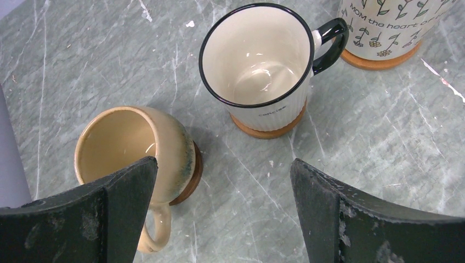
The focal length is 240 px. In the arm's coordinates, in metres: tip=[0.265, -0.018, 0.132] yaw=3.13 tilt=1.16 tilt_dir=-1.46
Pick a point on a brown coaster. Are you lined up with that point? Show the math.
Brown coaster: at (272, 134)
Where the gripper would land if lowered vertically: (254, 175)
Offset right in the image ≈ 0.021 m
Offset up in the image ≈ 0.044 m
Image right, in the arm's axes = (cos(yaw), sin(yaw)) = (cos(3.13), sin(3.13)) = (-1.000, 0.012)
Image up, in the arm's axes = (-sin(yaw), cos(yaw)) = (-0.012, -1.000)
Move = offset right · image right + offset up · image up = 0.021 · (-1.000, 0.012) + 0.044 · (-0.012, -1.000) = (-0.022, -0.044) m
Goal = tip + move = (0.265, -0.018) + (-0.022, -0.044) = (0.243, -0.062) m
Length of the move = √((-0.022)² + (-0.044)²) = 0.049 m
Lined up (within 0.02 m)? 0.049 ≥ 0.02, so no
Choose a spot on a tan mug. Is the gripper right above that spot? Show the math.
Tan mug: at (131, 132)
Where the gripper would land if lowered vertically: (254, 175)
Offset right in the image ≈ -0.122 m
Offset up in the image ≈ 0.042 m
Image right, in the arm's axes = (cos(yaw), sin(yaw)) = (cos(3.13), sin(3.13)) = (-1.000, 0.012)
Image up, in the arm's axes = (-sin(yaw), cos(yaw)) = (-0.012, -1.000)
Move = offset right · image right + offset up · image up = -0.122 · (-1.000, 0.012) + 0.042 · (-0.012, -1.000) = (0.121, -0.043) m
Goal = tip + move = (0.265, -0.018) + (0.121, -0.043) = (0.386, -0.061) m
Length of the move = √(0.121² + (-0.043)²) = 0.128 m
Lined up (within 0.02 m)? 0.128 ≥ 0.02, so no
